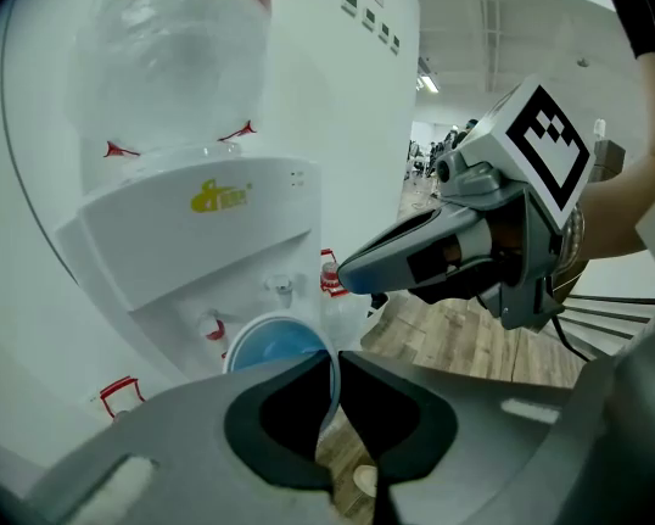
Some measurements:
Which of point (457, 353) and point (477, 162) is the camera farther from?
point (457, 353)
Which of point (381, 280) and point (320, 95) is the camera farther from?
point (320, 95)
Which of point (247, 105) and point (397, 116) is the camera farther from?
point (397, 116)
